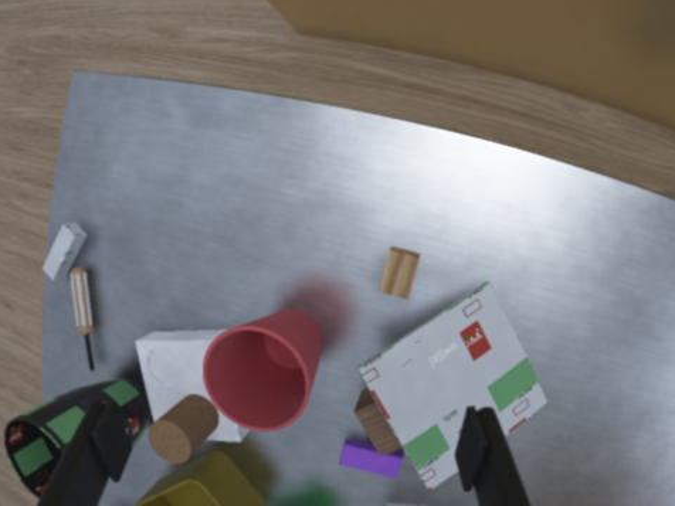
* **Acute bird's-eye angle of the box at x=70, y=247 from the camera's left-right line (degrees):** 51
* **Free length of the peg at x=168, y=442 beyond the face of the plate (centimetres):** 5.4
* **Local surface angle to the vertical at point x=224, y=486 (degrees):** 0
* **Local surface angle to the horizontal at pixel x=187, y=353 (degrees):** 1
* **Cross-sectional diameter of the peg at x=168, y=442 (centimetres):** 4.0
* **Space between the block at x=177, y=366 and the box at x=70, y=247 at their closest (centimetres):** 11.6
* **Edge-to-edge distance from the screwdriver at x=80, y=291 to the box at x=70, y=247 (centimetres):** 1.0
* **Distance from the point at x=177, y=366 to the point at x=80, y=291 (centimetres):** 13.2
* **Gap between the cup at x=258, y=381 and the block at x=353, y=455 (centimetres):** 7.1
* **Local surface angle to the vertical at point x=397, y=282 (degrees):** 90
